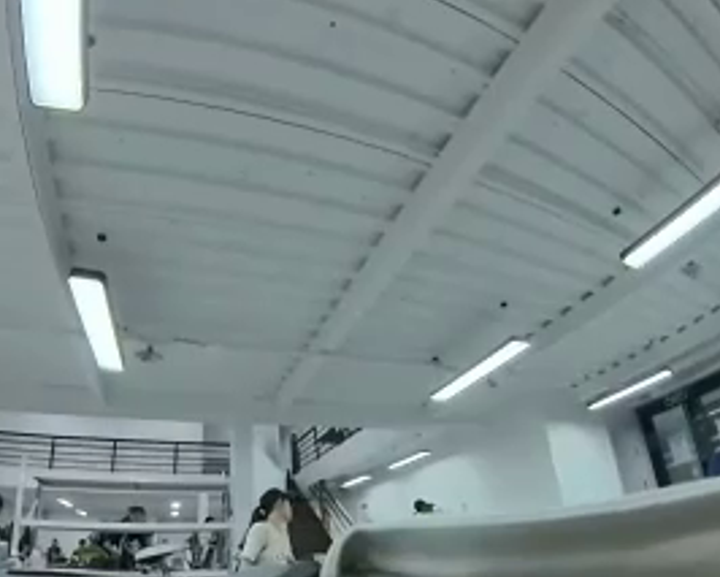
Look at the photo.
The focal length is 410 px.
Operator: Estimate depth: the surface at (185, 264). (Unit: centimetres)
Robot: Around 250.2 centimetres.
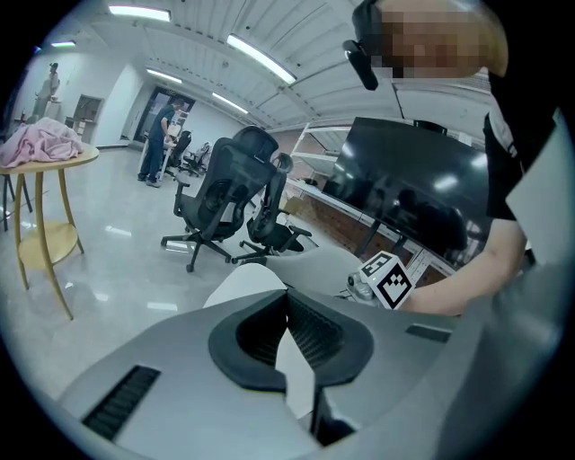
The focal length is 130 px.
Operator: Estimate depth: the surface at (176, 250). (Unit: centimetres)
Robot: Around 104.5 centimetres.
